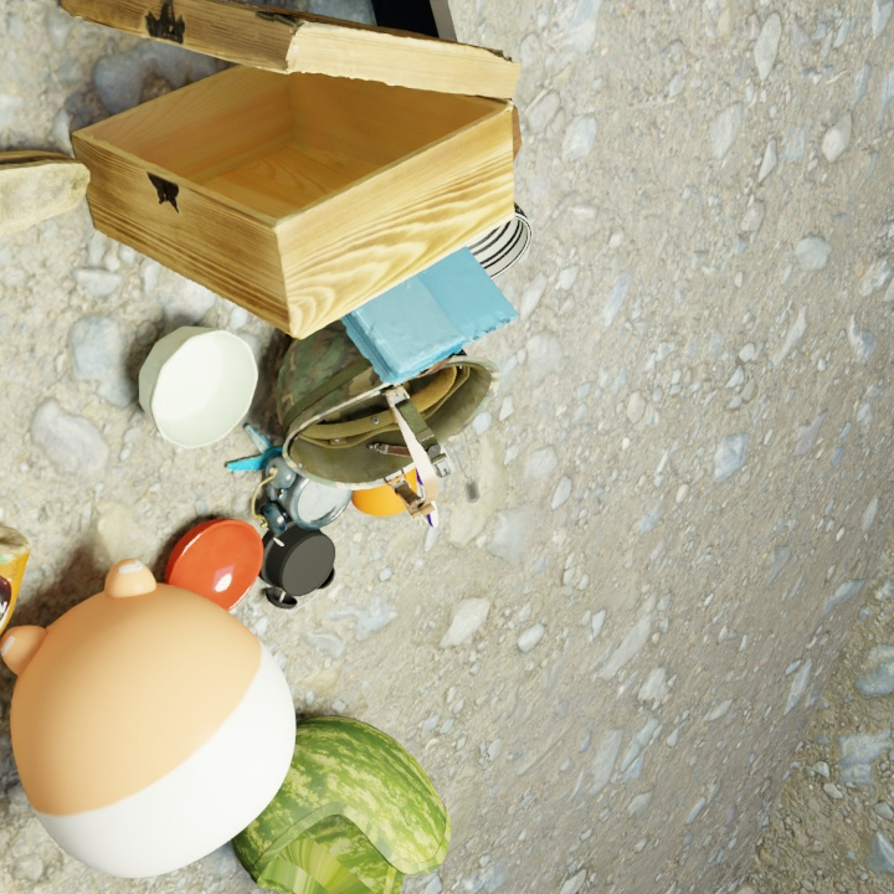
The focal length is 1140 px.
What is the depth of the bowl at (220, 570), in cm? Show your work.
Edge pixels: (177, 541), (258, 577)
Actual span ≈ 9.3 cm
Apparent span = √((258 - 177)² + (577 - 541)²) = 89 px
Depth = focal length · actual span / apparent span = 1140 · 9.3 / 89 = 119.1 cm
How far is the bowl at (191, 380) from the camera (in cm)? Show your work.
Edge pixels: (198, 326), (198, 448)
Actual span ≈ 11.3 cm
Apparent span = 448 - 326 = 122 px
Depth = focal length · actual span / apparent span = 1140 · 11.3 / 122 = 105.6 cm
